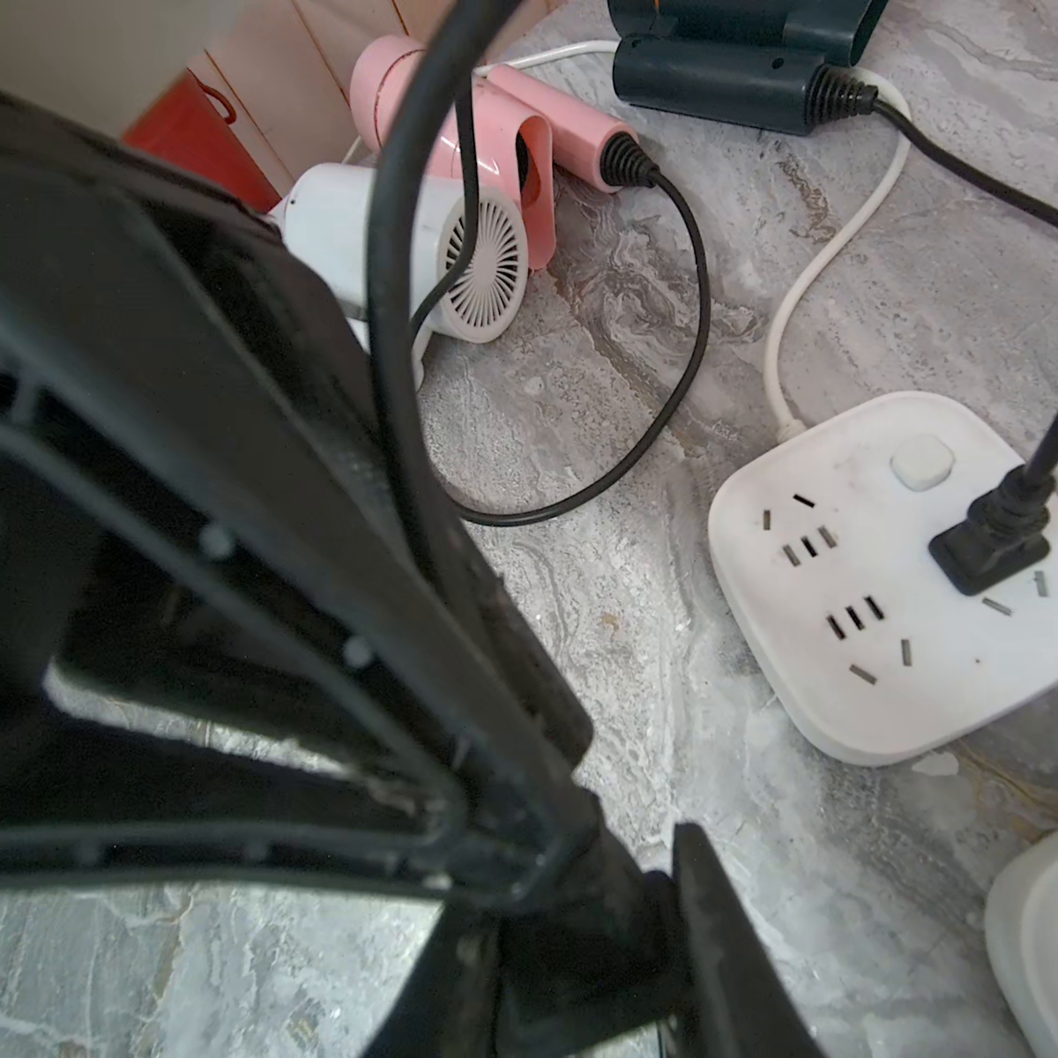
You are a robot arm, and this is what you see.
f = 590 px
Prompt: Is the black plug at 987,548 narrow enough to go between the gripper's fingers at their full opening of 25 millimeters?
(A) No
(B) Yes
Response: (A)

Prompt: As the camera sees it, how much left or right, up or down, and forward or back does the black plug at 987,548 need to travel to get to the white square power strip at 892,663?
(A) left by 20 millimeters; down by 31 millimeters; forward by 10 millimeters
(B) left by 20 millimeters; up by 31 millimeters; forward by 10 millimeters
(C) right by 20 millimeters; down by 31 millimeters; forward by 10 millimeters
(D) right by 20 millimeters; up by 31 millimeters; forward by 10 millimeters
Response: (A)

